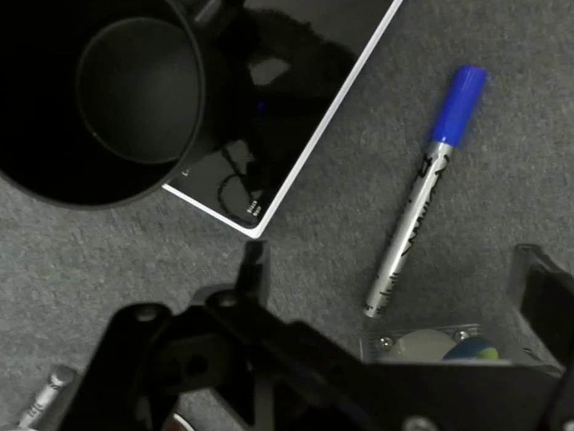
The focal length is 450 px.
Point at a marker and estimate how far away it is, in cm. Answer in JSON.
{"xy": [470, 76], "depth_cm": 25.5}
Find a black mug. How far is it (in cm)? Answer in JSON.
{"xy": [98, 87], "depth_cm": 21.9}
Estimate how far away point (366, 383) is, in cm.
7.9
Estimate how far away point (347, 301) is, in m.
0.302
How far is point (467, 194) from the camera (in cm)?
28.8
